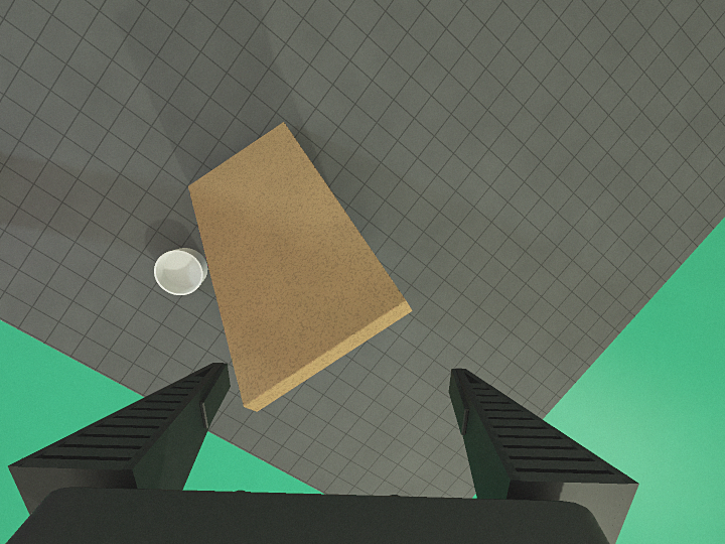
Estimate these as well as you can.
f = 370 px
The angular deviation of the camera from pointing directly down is 15 deg.
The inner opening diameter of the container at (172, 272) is 0.044 m.
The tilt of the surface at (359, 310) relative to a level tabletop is 53 deg.
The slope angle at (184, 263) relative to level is 0 deg.
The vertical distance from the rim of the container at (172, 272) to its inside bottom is 0.018 m.
